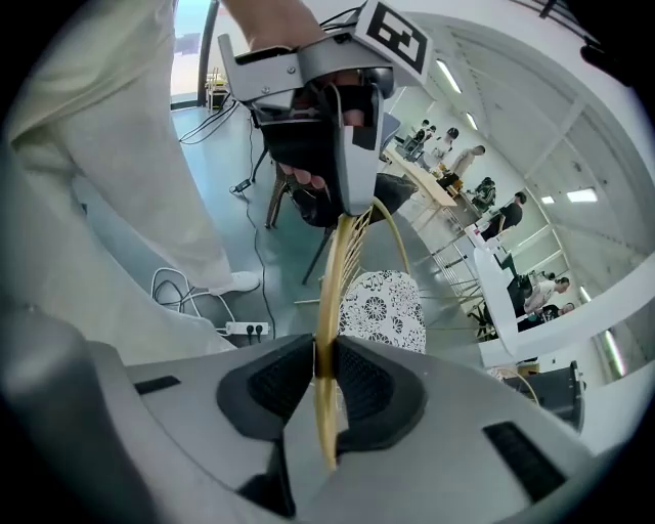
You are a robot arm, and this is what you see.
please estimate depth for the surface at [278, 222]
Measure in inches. 41.2 in.
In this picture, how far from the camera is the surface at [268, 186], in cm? 117.7 cm.
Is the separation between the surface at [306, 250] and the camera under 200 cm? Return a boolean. True
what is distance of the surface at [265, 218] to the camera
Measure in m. 1.024 m.
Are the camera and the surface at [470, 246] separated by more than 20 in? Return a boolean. True
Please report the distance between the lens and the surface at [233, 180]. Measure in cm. 109.6 cm.
